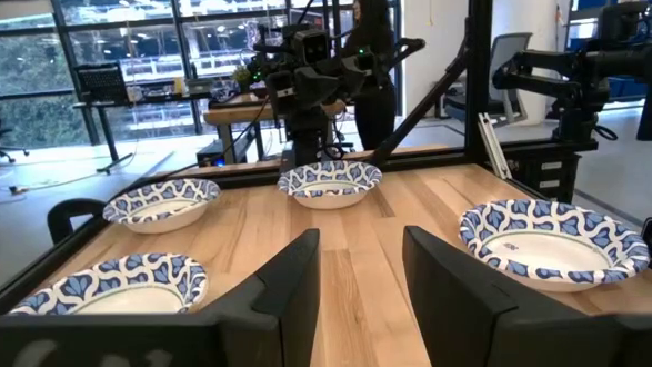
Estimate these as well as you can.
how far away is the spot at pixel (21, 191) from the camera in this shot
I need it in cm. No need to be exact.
383 cm
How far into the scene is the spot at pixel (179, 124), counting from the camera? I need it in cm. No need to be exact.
489 cm
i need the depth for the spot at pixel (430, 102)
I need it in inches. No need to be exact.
29 in
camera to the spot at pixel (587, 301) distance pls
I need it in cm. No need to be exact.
35 cm
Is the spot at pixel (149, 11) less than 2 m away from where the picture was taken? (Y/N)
N
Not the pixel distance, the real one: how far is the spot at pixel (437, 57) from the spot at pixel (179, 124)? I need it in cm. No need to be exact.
363 cm
